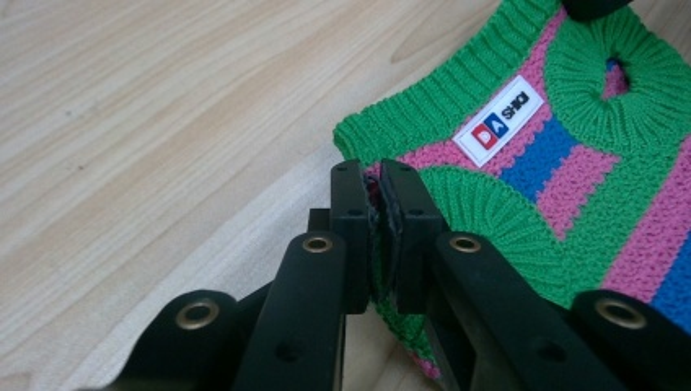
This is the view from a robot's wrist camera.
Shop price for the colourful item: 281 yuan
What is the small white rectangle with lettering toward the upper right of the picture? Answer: A sewn-on label
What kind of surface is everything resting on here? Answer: A light wood-grain surface
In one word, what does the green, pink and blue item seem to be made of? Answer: Yarn
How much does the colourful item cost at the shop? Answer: 281 yuan
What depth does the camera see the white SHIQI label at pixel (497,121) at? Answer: about 0.121 meters
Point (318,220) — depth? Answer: about 0.092 meters
